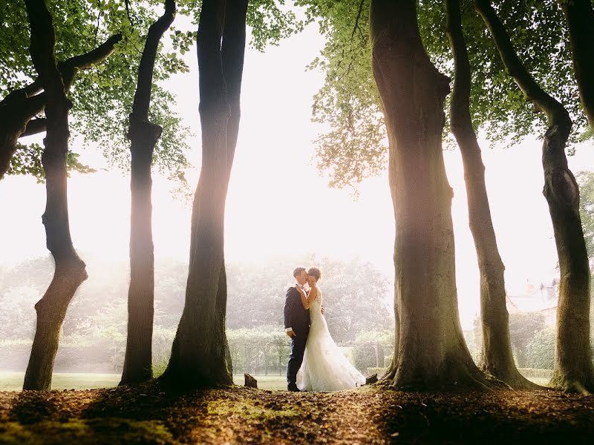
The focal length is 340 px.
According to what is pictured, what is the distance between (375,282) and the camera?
46746 millimetres

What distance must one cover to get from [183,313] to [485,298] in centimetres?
480

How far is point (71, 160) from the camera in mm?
11175

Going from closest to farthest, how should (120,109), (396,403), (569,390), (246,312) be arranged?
(396,403), (569,390), (120,109), (246,312)

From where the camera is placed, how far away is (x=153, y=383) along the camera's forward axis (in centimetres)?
447

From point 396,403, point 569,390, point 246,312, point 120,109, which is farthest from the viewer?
point 246,312

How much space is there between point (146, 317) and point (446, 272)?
183 inches

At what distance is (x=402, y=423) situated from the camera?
3.01 m

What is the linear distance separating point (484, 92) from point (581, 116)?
3246mm

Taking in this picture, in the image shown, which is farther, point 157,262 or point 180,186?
point 157,262

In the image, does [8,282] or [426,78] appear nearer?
[426,78]

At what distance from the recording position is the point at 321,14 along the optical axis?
10.3 m

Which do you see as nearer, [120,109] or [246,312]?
[120,109]

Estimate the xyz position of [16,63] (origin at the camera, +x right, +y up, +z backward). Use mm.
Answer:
(-7689, 4376, -9608)

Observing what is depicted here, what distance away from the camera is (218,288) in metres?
5.40

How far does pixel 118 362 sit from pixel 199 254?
72.5 ft

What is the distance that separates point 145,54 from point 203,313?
205 inches

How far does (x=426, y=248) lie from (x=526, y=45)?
8162 millimetres

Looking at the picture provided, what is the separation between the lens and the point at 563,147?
5633 mm

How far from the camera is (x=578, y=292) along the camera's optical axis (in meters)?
5.01

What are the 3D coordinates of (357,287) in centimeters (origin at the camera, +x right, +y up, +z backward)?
(808, -863, -4531)

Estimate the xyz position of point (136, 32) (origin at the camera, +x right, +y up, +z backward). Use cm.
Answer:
(-392, 468, -852)

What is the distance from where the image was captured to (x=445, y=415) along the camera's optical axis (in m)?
3.05
